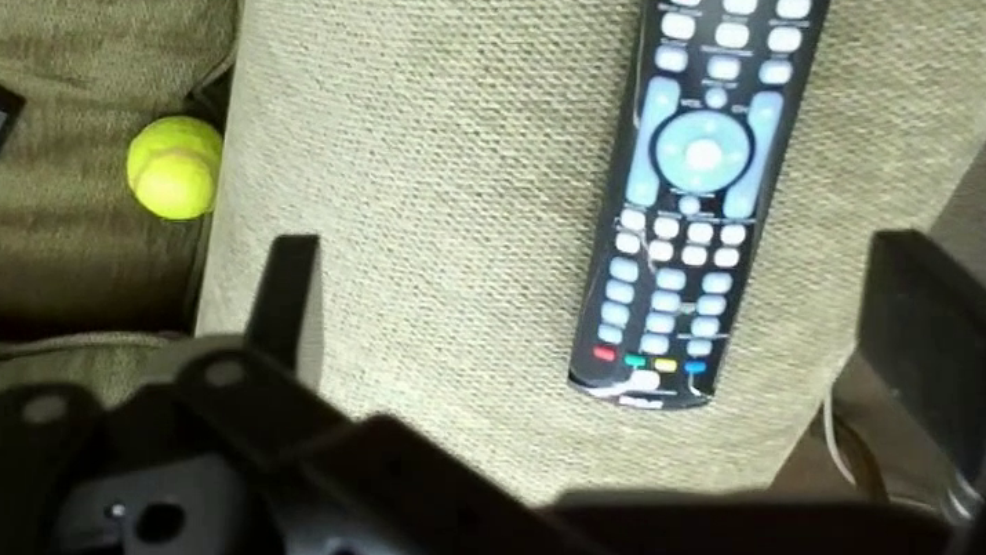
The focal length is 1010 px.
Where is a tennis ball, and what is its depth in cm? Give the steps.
Location: (177, 147)
Opposite edges: (174, 116), (174, 220)
Apparent size = 220 - 116 = 104 px
Actual size ≈ 6.5 cm
Depth = focal length · actual size / apparent size = 1010 · 6.5 / 104 = 63.1 cm
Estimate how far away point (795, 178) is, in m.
0.329
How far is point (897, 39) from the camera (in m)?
0.306
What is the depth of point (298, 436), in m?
0.102
